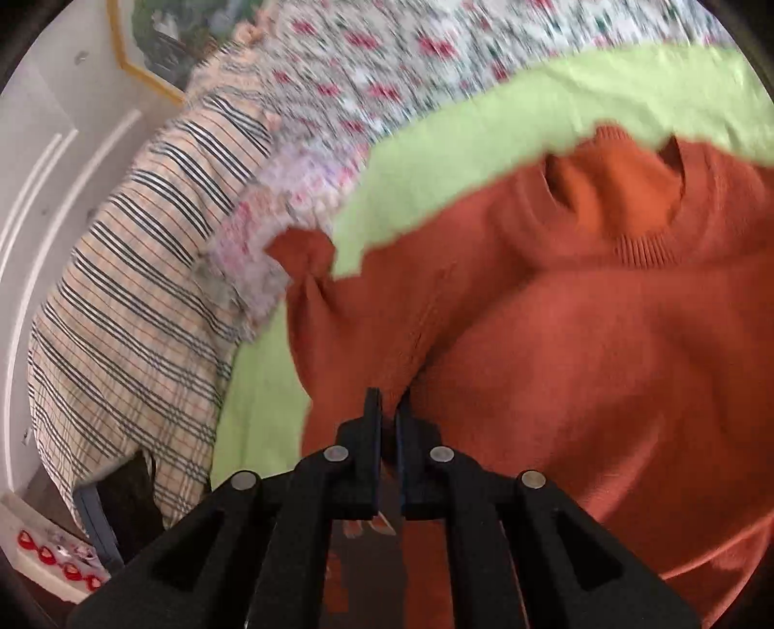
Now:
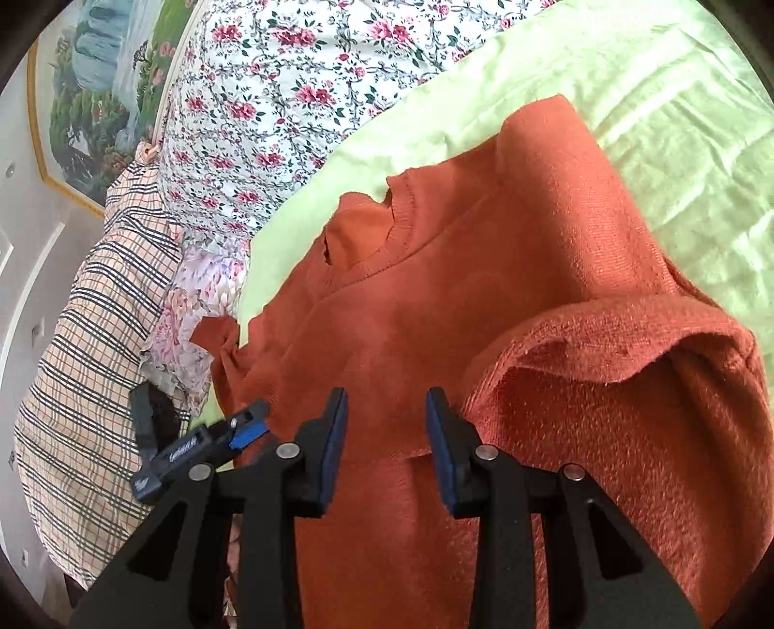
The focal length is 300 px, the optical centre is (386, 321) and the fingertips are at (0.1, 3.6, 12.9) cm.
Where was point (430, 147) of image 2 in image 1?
[706, 126]
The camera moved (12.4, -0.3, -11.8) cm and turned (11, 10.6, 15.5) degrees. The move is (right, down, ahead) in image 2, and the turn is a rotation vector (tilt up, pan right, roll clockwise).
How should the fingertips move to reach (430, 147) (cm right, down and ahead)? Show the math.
Same point in image 1: (706, 126)
Lens distortion: too large to triangulate
Depth: about 26.5 cm
Right of the camera: about 4.5 cm
Down from the camera: about -17.7 cm
From the fingertips = (right, down, depth) - fingertips = (4.5, -17.7, 26.5) - (0.1, 3.6, 12.9) = (4.4, -21.3, 13.6) cm
Between the fingers? no
